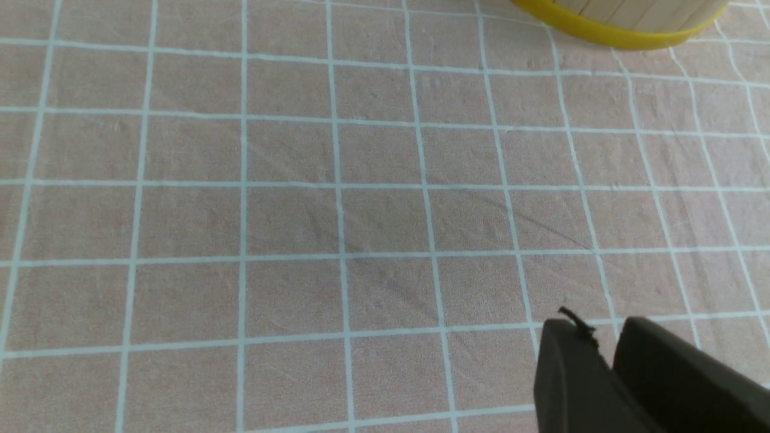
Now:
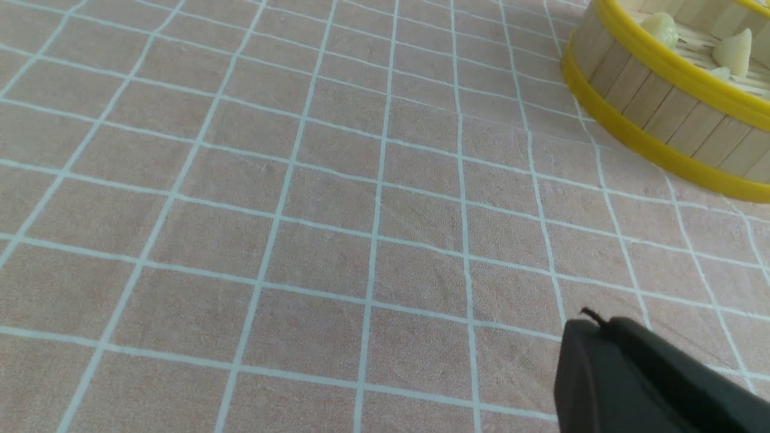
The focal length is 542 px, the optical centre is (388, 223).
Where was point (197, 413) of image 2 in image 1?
[98, 397]
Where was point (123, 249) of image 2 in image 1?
out of view
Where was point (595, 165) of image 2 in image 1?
[477, 41]
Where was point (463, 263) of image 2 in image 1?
[335, 195]
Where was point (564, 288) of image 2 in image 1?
[434, 199]
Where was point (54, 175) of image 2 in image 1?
out of view
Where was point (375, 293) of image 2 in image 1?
[248, 247]
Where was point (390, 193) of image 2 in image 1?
[256, 128]
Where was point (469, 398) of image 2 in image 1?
[341, 330]
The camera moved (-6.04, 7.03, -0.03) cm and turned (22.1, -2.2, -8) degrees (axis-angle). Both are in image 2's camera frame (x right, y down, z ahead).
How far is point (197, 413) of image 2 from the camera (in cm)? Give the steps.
In image 1: (98, 397)
Lens distortion: small
Without the rotation = (98, 397) rotated by (-22.1, 2.2, 8) degrees = (24, 612)
Disparity in y = 612 - 413 = 199 px
Pixels from centre = 612 - 223 = 389 px
Depth = (focal length · move down - pixels from centre · move ahead) / disparity = (542 · 7.03 - 389 · (-0.03)) / 199 = (3810.26 - (-11.67)) / 199 = 3821.93 / 199 = 19.2 cm
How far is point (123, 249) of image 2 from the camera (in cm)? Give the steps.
In image 1: out of view, so can't triangulate
Depth by eye ≈ 22.7 cm
